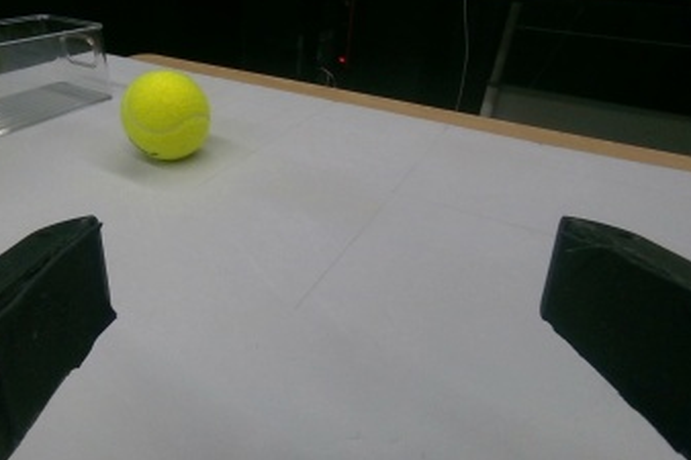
1. is the tennis ball near x=162, y=105 over 0.033 m wide
Yes.
2. How far back from the lens is the tennis ball near x=162, y=105? [m] Number only.
0.311
